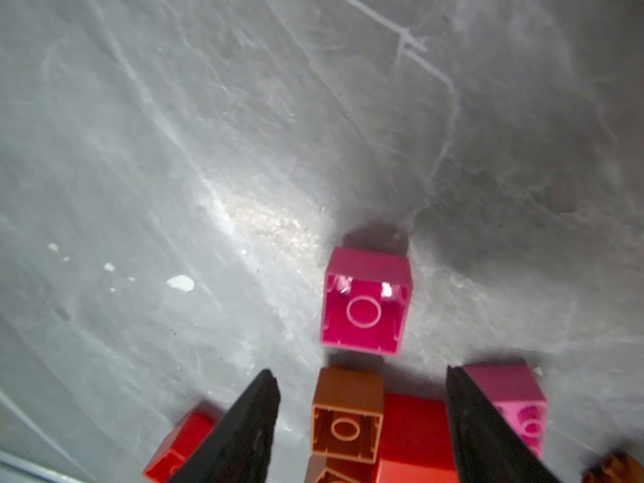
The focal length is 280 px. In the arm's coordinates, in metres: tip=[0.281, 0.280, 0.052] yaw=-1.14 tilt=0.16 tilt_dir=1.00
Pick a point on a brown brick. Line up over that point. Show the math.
Brown brick: at (348, 416)
Spot straight below the gripper: (367, 345)
Offset right in the image ~ -0.008 m
Offset up in the image ~ -0.041 m
Image right, in the arm's axes = (cos(yaw), sin(yaw)) = (cos(-1.14), sin(-1.14)) = (0.418, -0.909)
Image up, in the arm's axes = (-sin(yaw), cos(yaw)) = (0.909, 0.418)
Move = offset right * image right + offset up * image up = -0.008 * (0.418, -0.909) + (-0.041) * (0.909, 0.418) = (-0.041, -0.010) m
New position = tip + move = (0.281, 0.280) + (-0.041, -0.010) = (0.240, 0.270) m
Distance to move = sqrt((-0.041)**2 + (-0.010)**2) = 0.042 m
Already lined up (within 0.02 m)? 0.042 >= 0.02, so no
